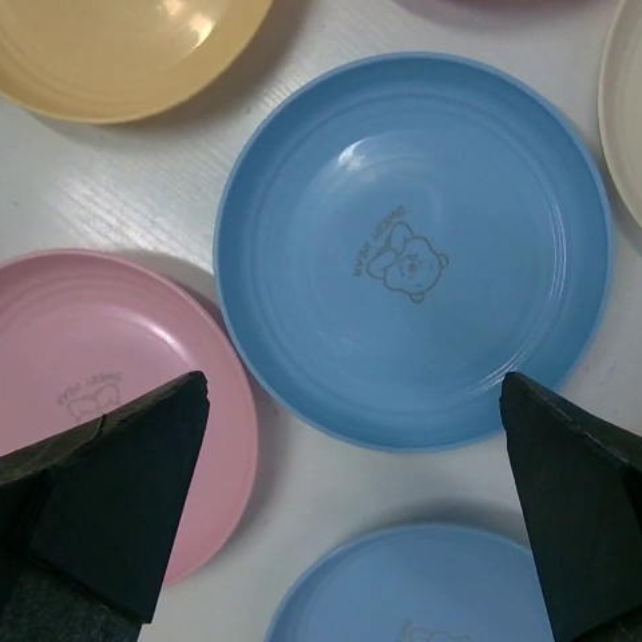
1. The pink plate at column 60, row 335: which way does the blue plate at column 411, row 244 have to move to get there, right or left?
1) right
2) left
2
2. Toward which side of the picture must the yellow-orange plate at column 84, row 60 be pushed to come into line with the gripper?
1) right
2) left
1
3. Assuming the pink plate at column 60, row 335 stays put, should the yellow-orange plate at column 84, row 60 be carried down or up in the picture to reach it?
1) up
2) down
2
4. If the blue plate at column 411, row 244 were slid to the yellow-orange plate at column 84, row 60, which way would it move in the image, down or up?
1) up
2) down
1
